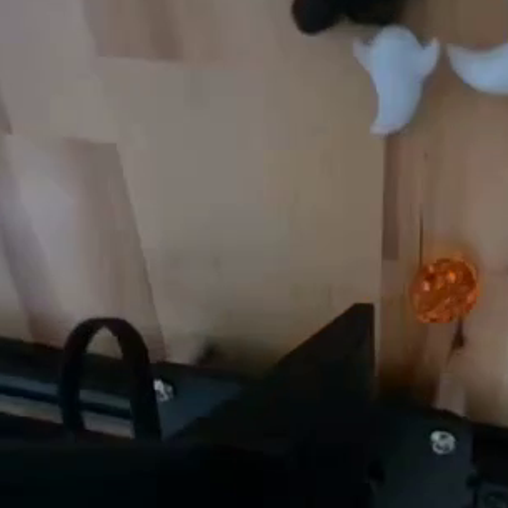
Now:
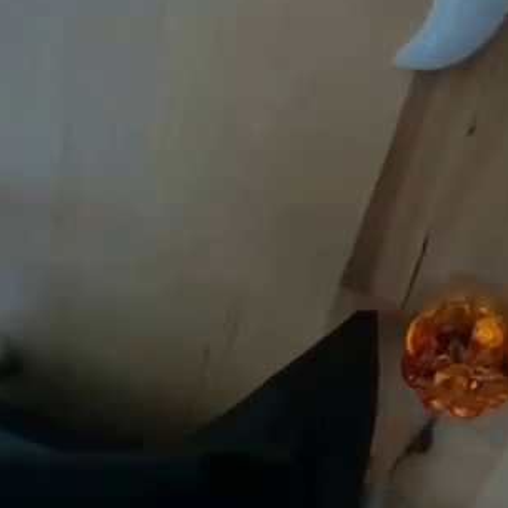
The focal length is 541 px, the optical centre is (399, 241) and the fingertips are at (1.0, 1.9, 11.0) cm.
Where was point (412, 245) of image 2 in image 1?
[414, 226]
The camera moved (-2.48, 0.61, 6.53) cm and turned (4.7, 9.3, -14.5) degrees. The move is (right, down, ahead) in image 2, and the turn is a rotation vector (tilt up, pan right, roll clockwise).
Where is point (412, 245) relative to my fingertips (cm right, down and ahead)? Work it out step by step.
Match in image 1: (414, 226)
Lens distortion: small
Without the rotation = (414, 226) rotated by (-4.7, -9.3, 14.5) degrees = (324, 263)
Shift in x = 324 - 412 = -88 px
Pixels from centre = 324 - 399 = -75 px
Depth = (focal length × move right - pixels from centre × move ahead) / shift = (541 × (-2.48) - (-75) × 6.53) / (-88) = (-1341.68 - (-489.75)) / (-88) = -851.93 / (-88) = 9.7 cm
Right of the camera = (x - centre x) × depth / focal length = (412 - 399) × 9.7 / 541 = 0.2 cm
Down from the camera = (y - centre y) × depth / focal length = (245 - 241) × 9.7 / 541 = 0.1 cm
Offset = (right, down, depth) - fingertips = (0.2, 0.1, 9.7) - (1.0, 1.9, 11.0) = (-0.8, -1.8, -1.3) cm
Between the fingers? no
